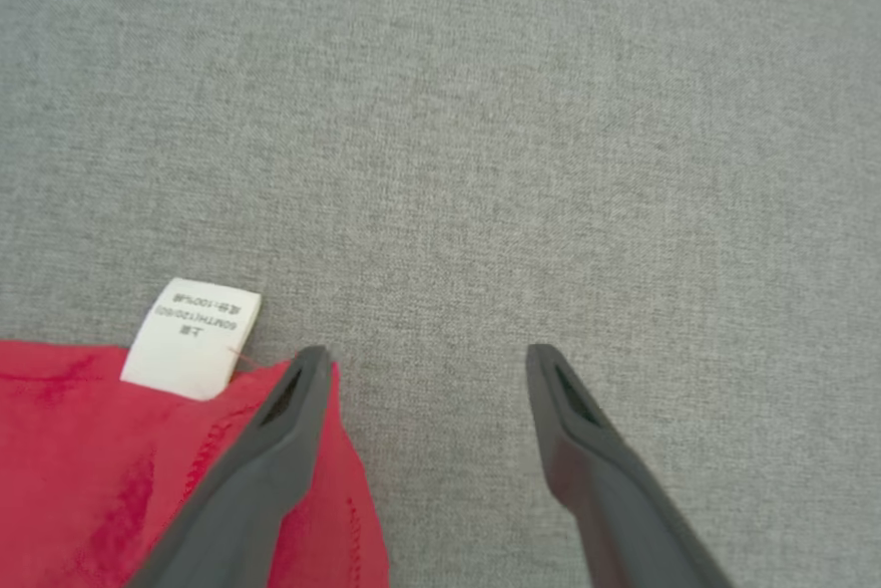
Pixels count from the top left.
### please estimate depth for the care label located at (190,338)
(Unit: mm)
Around 128 mm

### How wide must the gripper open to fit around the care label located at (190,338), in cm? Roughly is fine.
Around 3 cm

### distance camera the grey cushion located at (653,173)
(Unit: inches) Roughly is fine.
Around 7 in

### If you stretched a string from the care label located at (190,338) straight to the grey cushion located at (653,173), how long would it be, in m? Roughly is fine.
Around 0.15 m

